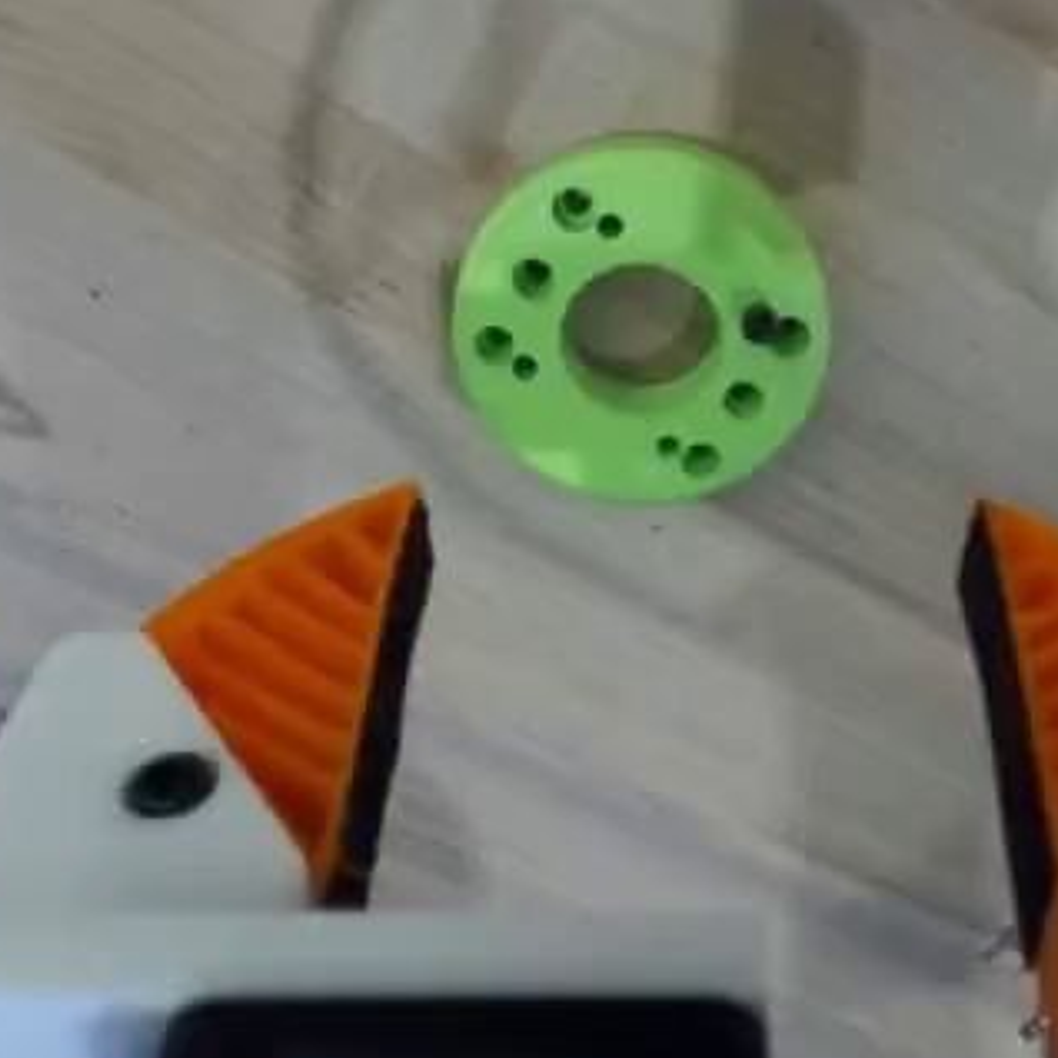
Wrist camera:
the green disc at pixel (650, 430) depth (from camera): 29.4 cm.
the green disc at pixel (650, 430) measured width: 8.6 cm.
